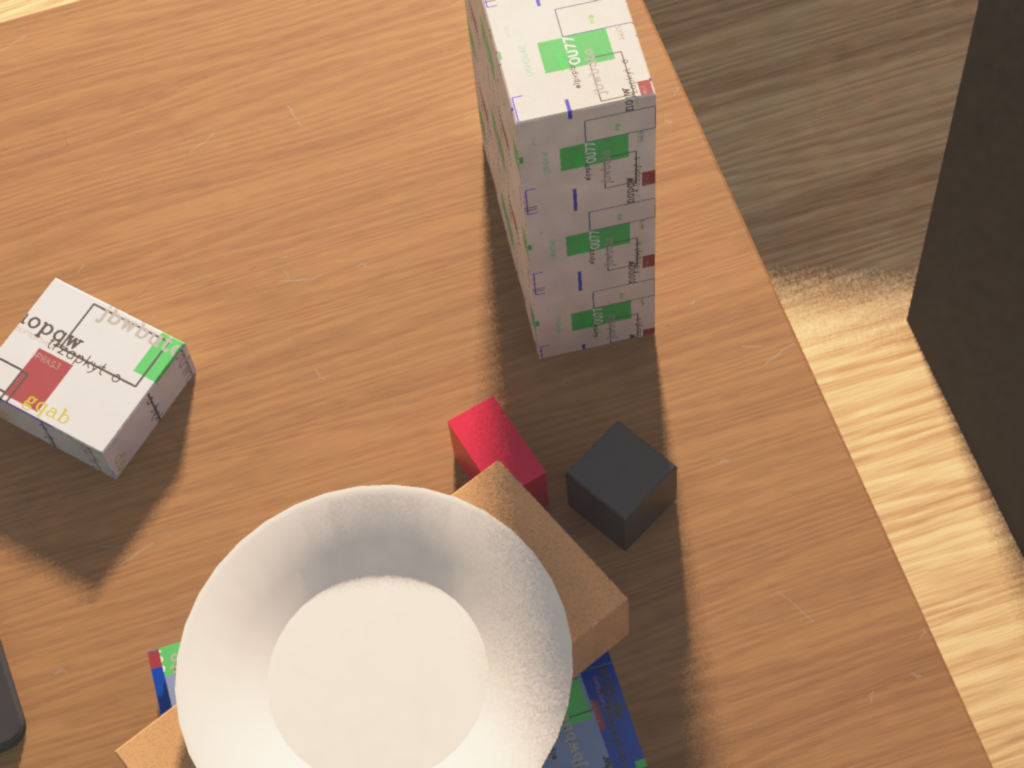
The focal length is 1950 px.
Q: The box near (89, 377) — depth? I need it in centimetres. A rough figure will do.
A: The camera is 100cm from the box near (89, 377).
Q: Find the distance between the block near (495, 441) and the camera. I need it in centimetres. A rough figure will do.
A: It's roughly 96cm from the lens.
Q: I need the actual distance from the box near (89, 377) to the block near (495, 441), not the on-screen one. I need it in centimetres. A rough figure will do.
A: They're about 21cm apart.
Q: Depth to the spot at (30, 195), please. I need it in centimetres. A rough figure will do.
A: 109cm or so.
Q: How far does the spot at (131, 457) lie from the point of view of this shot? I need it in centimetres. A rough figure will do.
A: About 101cm.
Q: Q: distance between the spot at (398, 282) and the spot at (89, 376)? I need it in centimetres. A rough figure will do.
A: They're about 17cm apart.
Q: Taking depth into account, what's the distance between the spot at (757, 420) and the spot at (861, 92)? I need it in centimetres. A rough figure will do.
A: Around 109cm, point to point.
